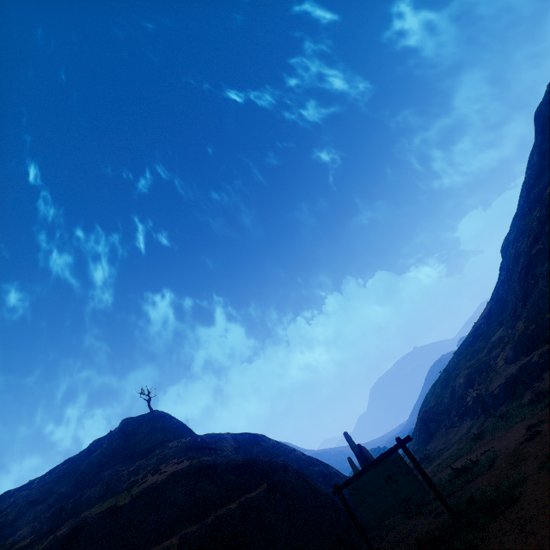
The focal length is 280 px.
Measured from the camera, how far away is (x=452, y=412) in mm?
30250

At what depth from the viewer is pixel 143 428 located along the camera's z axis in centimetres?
3400

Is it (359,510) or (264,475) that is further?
(264,475)

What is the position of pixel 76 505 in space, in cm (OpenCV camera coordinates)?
(-1402, 1634, 1947)

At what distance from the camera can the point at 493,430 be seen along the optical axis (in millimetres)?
15898

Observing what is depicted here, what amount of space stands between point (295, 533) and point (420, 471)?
7158mm

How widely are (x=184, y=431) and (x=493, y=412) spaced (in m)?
32.4

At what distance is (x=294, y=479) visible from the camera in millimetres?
14117

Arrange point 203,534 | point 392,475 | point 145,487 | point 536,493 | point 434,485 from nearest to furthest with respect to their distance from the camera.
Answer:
point 536,493 < point 434,485 < point 392,475 < point 203,534 < point 145,487

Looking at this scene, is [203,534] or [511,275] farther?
[511,275]

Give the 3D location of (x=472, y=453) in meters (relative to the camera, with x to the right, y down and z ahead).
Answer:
(10.49, 9.48, 14.62)

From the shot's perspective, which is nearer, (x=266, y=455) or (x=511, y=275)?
(x=266, y=455)

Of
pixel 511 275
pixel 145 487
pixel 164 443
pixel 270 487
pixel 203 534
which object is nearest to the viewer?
pixel 203 534

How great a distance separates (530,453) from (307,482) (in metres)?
9.86

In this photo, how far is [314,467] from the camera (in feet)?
98.3

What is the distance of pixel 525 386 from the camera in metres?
18.0

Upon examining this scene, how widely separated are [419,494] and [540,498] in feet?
8.61

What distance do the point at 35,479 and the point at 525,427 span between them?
5056 centimetres

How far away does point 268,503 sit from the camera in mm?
12031

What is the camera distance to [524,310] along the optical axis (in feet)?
76.9

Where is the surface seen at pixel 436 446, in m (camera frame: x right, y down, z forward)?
(16.84, 17.91, 28.73)

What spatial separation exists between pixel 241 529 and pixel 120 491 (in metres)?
12.6

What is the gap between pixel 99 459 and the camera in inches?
1182
